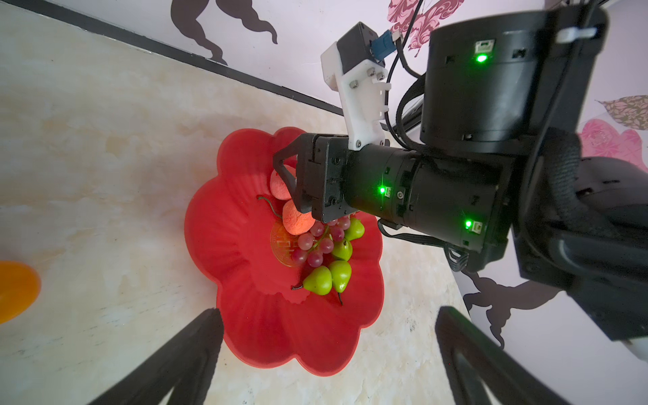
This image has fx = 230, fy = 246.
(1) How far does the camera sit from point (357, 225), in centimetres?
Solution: Approx. 32.3 centimeters
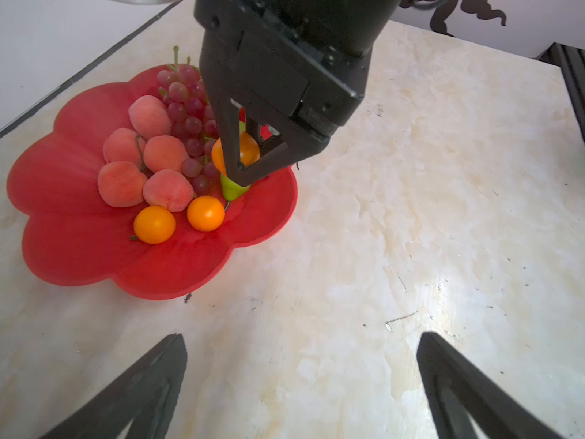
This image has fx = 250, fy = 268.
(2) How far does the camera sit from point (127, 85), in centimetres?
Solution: Approx. 27.3 centimeters
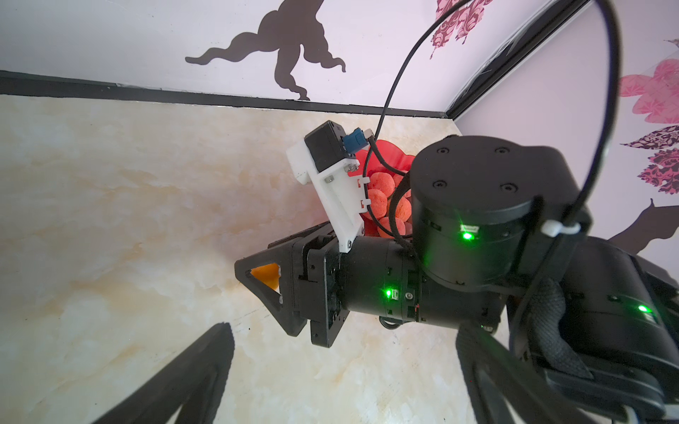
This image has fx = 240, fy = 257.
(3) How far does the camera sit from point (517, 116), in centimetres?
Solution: Approx. 66.9 centimeters
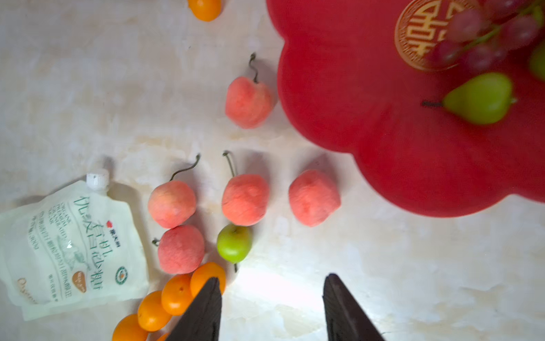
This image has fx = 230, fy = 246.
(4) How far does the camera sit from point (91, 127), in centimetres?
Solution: Approx. 28.1 centimeters
